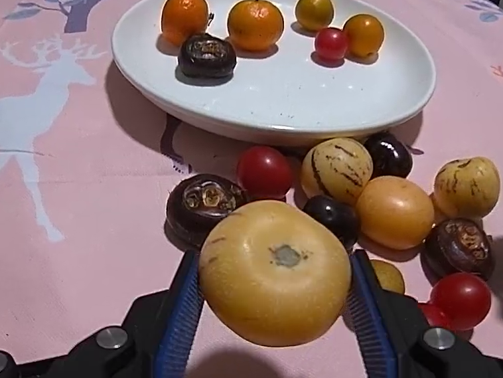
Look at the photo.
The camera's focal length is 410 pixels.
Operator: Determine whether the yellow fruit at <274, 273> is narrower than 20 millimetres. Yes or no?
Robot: no
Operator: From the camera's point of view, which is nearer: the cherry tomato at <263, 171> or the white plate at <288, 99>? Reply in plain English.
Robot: When the cherry tomato at <263, 171> and the white plate at <288, 99> are compared by distance to the camera, the closer is the cherry tomato.
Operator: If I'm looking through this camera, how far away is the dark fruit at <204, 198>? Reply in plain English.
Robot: Measured from the camera, the dark fruit at <204, 198> is 199 millimetres away.
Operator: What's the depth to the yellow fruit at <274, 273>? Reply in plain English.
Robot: The yellow fruit at <274, 273> has a depth from the camera of 103 millimetres.
